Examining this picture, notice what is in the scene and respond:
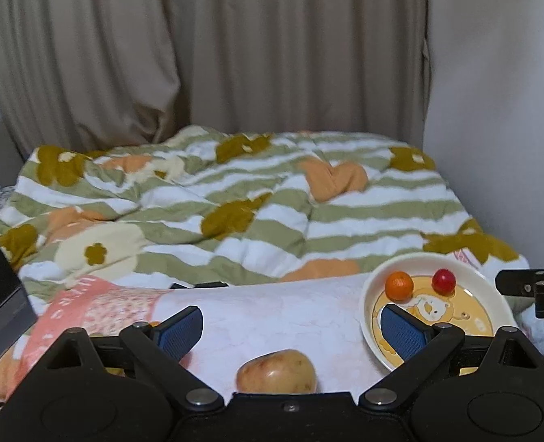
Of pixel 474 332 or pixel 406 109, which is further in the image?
pixel 406 109

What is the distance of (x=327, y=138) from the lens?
48.50 inches

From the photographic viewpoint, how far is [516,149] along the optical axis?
681 millimetres

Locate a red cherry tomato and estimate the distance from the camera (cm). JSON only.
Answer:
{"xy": [443, 280], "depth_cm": 34.1}

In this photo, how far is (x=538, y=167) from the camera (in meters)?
0.595

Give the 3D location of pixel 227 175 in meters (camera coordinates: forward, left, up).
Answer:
(1.005, 0.150, 0.153)

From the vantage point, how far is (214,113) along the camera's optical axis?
1.347 metres

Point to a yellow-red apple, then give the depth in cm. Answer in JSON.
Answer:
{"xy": [276, 372], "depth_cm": 22.9}

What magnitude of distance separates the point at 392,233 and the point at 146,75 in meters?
1.117

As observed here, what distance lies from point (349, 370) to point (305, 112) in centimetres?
125.6

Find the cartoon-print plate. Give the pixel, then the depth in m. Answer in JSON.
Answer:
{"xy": [491, 295], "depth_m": 0.310}

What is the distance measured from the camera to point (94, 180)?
0.929m

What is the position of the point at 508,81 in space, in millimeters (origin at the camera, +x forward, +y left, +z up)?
(647, -710, 448)

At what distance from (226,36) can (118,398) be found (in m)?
1.383

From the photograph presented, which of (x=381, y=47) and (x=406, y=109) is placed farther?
(x=406, y=109)

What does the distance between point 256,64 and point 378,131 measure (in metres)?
0.687

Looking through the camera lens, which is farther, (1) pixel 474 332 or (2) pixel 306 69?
(2) pixel 306 69

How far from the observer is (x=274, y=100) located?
1.342 meters

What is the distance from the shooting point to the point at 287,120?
1393mm

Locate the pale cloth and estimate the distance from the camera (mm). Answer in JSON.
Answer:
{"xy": [276, 315], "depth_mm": 354}

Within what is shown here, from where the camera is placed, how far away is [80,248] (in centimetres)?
70.5
